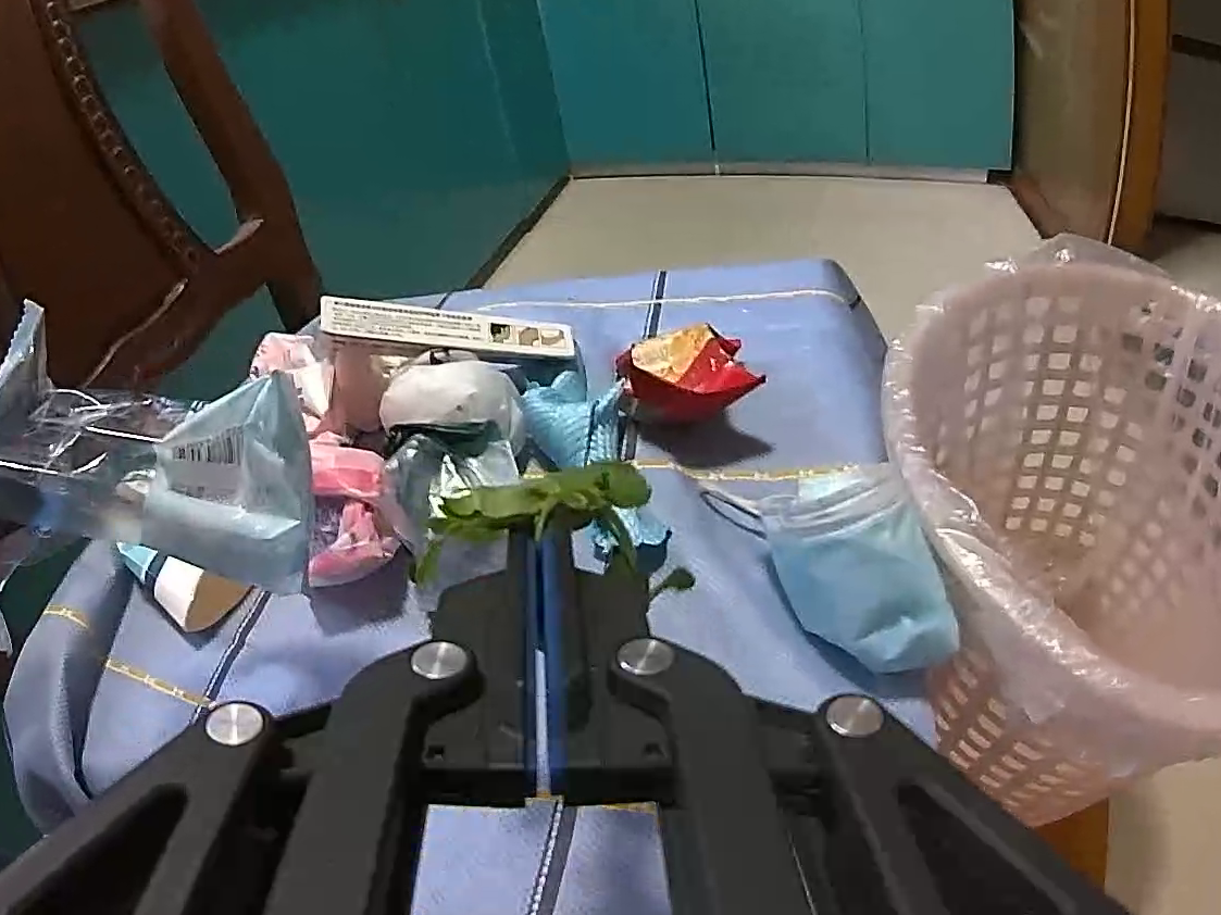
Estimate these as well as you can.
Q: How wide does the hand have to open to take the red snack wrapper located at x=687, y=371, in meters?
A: About 0.06 m
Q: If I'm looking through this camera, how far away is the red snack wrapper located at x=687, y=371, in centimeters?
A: About 32 cm
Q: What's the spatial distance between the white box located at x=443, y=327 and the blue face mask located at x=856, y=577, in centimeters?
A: About 22 cm
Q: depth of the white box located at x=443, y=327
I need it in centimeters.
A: About 32 cm
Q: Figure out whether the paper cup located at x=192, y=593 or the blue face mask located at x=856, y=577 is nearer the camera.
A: The blue face mask
